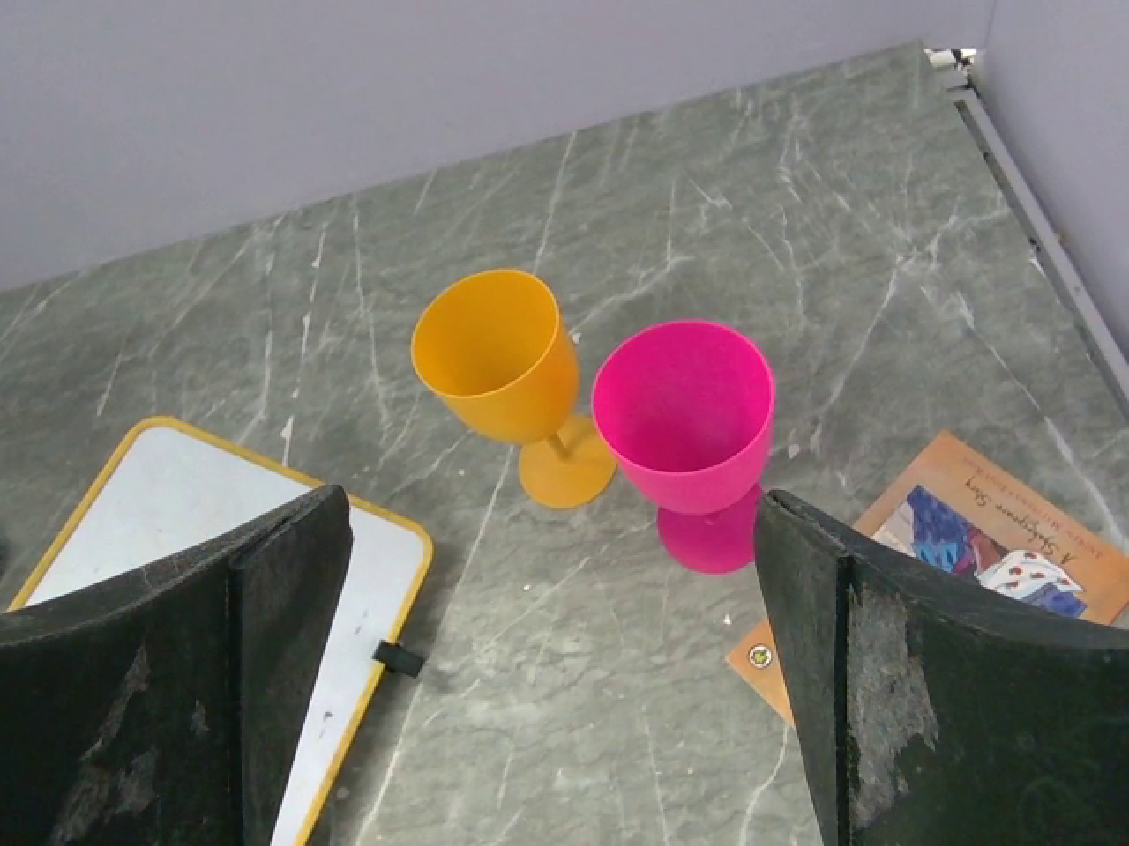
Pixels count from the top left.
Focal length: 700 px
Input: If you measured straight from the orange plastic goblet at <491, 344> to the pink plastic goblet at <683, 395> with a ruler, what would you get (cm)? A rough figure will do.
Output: ~12 centimetres
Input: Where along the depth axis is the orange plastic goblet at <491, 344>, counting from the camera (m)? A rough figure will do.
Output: ~0.42 metres
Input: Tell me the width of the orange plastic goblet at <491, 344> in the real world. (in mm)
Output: ~71 millimetres
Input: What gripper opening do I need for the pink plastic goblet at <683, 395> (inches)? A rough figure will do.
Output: ~3 inches
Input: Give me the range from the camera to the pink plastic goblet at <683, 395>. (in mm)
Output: ~372 millimetres
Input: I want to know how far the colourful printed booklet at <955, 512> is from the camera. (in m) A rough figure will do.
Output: ~0.41 metres
